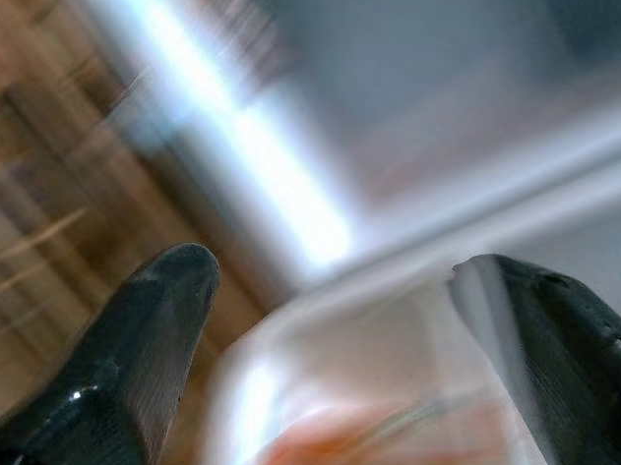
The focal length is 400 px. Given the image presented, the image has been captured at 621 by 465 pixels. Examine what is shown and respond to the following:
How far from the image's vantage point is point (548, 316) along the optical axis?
7.3cm

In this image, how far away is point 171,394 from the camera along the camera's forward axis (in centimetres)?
7.9

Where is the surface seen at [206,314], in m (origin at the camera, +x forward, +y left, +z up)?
(0.104, 0.027, -0.021)

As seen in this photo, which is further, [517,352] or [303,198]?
[303,198]

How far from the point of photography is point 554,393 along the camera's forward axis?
73mm

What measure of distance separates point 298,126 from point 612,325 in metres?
0.310

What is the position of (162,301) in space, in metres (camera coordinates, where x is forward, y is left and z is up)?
(0.070, 0.026, -0.012)

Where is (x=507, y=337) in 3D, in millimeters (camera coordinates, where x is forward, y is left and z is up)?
(85, -42, -23)

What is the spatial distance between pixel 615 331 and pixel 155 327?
0.075 m

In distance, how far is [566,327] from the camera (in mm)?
69

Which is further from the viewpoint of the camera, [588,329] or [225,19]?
[225,19]

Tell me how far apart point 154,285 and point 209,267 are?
0.086 feet

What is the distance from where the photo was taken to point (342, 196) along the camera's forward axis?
355 millimetres

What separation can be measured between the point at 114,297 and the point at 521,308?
0.258 feet

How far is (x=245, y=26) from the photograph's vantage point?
327 mm

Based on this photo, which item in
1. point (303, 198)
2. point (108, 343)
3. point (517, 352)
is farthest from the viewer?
point (303, 198)

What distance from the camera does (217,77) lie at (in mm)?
302

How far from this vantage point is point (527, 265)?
84mm

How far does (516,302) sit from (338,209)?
26.3cm

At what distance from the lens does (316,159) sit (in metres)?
0.349

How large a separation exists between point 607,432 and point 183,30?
0.326 m

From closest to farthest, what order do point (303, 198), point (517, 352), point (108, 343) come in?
point (108, 343) < point (517, 352) < point (303, 198)
